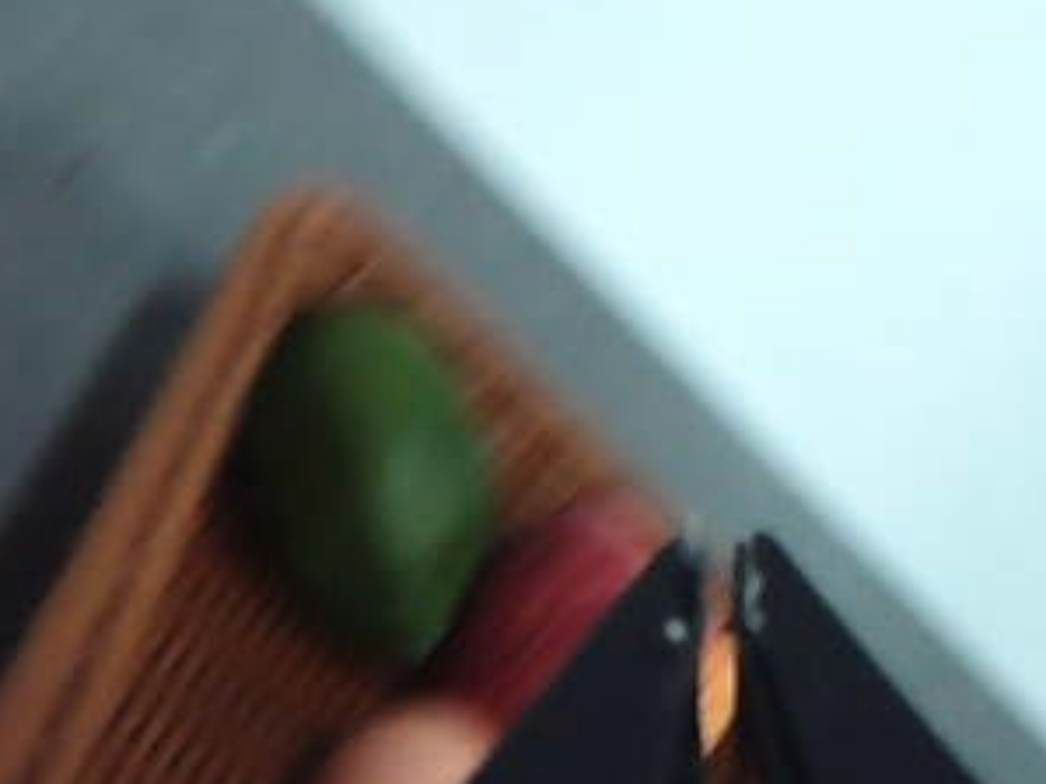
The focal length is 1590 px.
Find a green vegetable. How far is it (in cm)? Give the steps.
Location: (358, 442)
Edges: (301, 320), (431, 645)
Size in pixels = sqrt((431 - 301)^2 + (645 - 320)^2) = 350 px
True size ≈ 8.3 cm
Distance from the camera = focal length * true size / size in pixels = 1590 * 8.3 / 350 = 37.7 cm
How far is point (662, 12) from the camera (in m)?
0.700
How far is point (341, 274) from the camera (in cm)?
41.7
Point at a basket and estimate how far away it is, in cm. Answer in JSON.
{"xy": [166, 705], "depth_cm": 32.4}
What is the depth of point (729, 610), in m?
0.326
